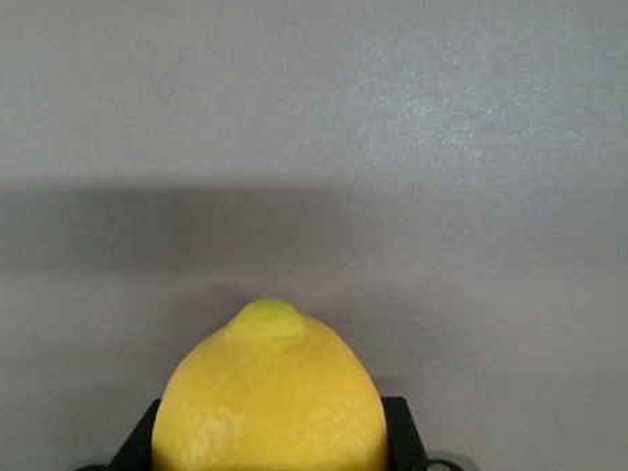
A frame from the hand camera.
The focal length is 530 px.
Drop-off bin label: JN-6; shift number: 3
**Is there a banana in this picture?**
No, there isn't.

**distance from camera to the spot at pixel 277,464?**
~0.122 m

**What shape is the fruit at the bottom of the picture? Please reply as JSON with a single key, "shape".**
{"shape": "rounded with a blunt pointed tip"}

**Of the lemon at 271,438 and the spot at pixel 469,49, which sits deeper in the scene?**
the spot at pixel 469,49

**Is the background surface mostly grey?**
Yes, the surface behind everything is mostly grey.

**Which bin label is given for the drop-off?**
Bin JN-6

